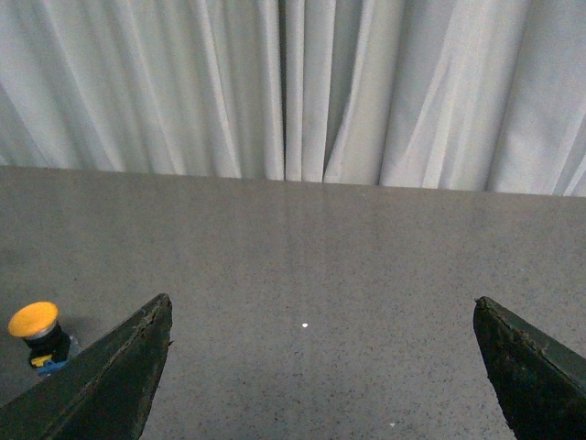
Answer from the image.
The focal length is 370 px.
How far does the hand have to reach forward to get level with the yellow button at pixel x=31, y=320? Answer in centimetres.
Answer:
15.9
Which way and how far, horizontally and vertically, to line the fingers up with the yellow button at pixel x=31, y=320? Answer in centimetres. Use signs: + is right and up.
Answer:
(-24.1, -16.5)
